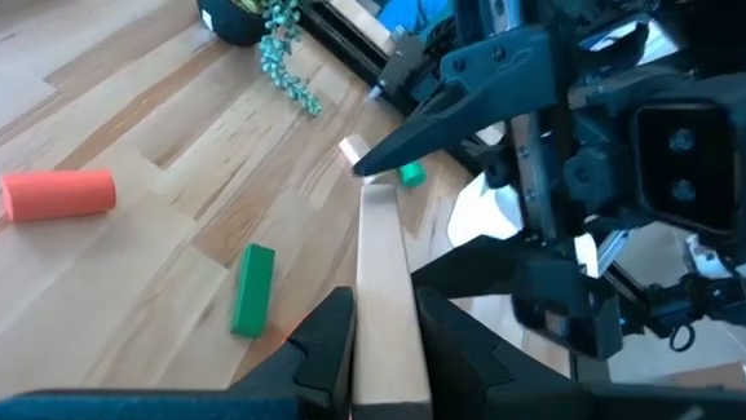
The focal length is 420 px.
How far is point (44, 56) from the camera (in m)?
0.341
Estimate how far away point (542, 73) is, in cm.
15.4
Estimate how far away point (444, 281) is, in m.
0.178
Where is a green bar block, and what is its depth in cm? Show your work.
Location: (259, 256)
Opposite edges: (246, 336), (261, 247)
Size in pixels = sqrt((261 - 246)^2 + (336 - 247)^2) = 90 px
True size ≈ 7.6 cm
Depth = focal length * true size / size in pixels = 420 * 7.6 / 90 = 35.5 cm
